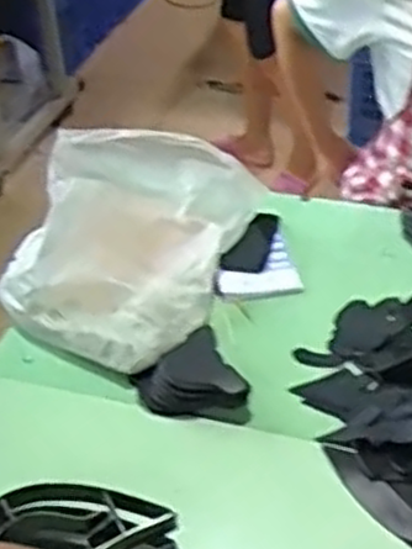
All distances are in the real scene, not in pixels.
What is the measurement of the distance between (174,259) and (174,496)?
0.397 m

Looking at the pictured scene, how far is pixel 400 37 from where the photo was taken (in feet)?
4.287

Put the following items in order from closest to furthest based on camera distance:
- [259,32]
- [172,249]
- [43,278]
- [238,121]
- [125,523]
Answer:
[125,523] < [43,278] < [172,249] < [259,32] < [238,121]

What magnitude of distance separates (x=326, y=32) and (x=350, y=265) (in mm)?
359

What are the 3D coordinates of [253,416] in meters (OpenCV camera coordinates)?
(0.059, 0.176, 1.118)

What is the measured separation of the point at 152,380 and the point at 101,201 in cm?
27.1

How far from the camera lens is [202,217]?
4.390 ft

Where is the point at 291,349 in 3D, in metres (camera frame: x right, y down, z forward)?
(0.115, 0.101, 1.211)

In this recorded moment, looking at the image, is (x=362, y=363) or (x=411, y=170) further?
(x=411, y=170)

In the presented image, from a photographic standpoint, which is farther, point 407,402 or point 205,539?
point 407,402

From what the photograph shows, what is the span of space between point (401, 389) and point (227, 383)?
0.733ft

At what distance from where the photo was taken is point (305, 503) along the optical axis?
0.958m

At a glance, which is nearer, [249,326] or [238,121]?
[249,326]

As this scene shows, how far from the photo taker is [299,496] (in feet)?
3.159

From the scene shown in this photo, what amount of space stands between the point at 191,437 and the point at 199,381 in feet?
0.235

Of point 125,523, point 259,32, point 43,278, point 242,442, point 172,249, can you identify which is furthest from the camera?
point 259,32

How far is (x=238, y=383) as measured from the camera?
1.111m

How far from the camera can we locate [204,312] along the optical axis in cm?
124.5

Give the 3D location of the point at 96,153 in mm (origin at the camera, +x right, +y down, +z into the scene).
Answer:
(-157, -173, 1316)

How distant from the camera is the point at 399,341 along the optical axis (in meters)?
1.212

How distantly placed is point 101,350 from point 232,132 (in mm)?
1745

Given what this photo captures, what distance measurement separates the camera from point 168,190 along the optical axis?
1.333 m

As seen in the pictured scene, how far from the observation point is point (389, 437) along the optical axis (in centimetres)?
108.0
